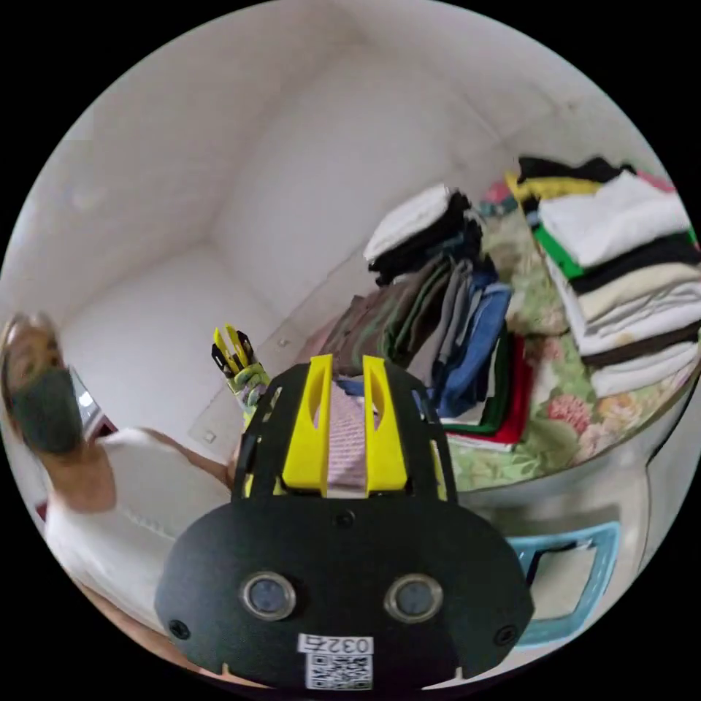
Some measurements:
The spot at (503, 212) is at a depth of 90 centimetres.
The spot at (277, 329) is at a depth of 225 centimetres.
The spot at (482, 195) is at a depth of 101 centimetres.
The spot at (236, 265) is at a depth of 214 centimetres.
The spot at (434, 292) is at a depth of 24 centimetres.
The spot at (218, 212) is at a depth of 169 centimetres.
